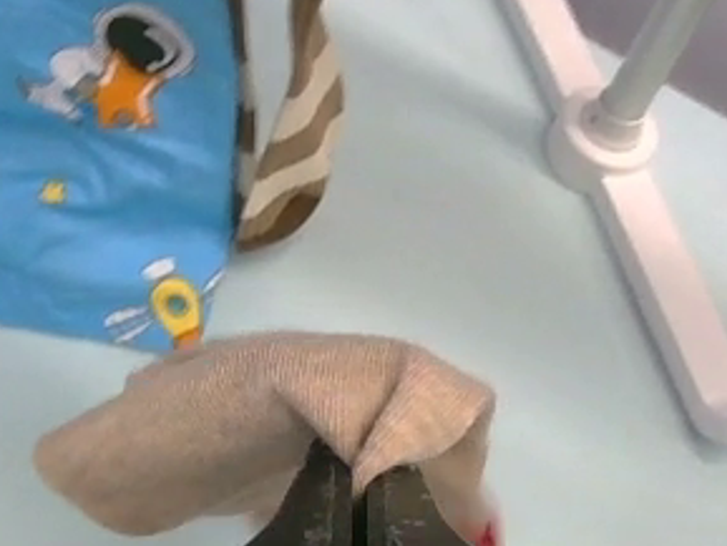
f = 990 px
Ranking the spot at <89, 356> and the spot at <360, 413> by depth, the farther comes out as the spot at <89, 356>.
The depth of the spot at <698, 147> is 23 inches.
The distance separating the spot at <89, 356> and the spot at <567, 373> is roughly 9 inches.
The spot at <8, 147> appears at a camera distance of 16 inches.
